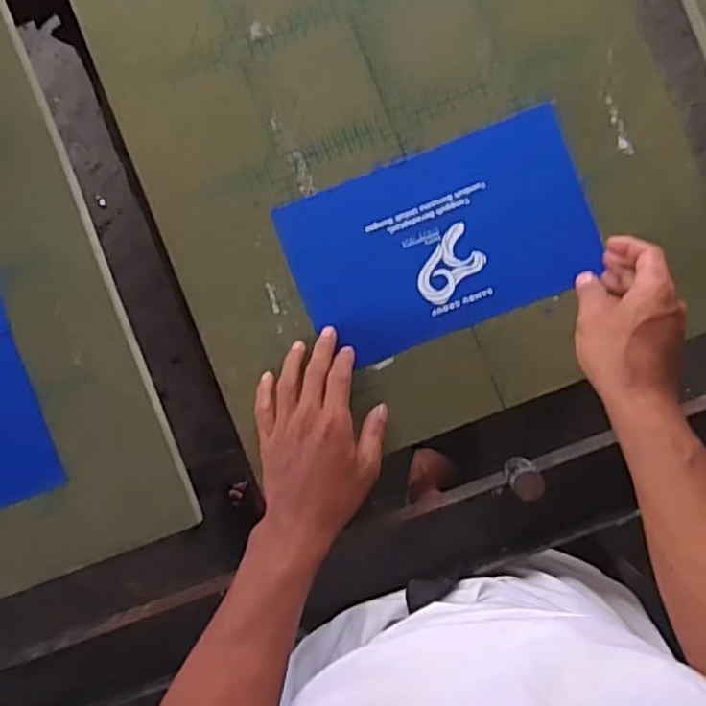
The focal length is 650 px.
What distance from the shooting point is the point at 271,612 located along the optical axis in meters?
0.444

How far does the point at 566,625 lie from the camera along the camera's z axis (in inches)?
14.06

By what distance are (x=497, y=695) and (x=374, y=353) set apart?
31.2 centimetres

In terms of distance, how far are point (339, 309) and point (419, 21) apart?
0.846ft

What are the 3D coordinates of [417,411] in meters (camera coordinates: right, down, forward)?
(0.055, 0.051, 0.556)

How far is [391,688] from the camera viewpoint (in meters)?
0.326

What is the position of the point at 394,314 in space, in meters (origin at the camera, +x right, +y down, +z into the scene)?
(0.036, -0.034, 0.566)

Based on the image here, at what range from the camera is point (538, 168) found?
0.555m

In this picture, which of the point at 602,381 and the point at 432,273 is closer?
the point at 602,381

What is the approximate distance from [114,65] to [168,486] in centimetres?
36.9

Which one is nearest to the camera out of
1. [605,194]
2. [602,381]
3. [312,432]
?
[602,381]

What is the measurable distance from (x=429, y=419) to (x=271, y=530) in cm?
16.3

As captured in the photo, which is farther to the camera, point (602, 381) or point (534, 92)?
point (534, 92)

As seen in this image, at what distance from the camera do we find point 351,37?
0.567 meters

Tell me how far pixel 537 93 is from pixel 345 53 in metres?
0.170

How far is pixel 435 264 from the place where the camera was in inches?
22.16

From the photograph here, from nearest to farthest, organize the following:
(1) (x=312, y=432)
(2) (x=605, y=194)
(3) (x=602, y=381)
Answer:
(3) (x=602, y=381) < (1) (x=312, y=432) < (2) (x=605, y=194)

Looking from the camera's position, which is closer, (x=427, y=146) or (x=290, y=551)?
(x=290, y=551)

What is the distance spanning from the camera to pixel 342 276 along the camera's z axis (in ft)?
1.862

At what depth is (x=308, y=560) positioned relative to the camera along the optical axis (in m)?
0.470

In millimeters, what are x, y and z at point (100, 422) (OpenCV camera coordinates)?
(-221, 61, 568)

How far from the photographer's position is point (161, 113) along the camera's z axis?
559 mm

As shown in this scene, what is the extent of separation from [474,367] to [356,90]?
262 mm
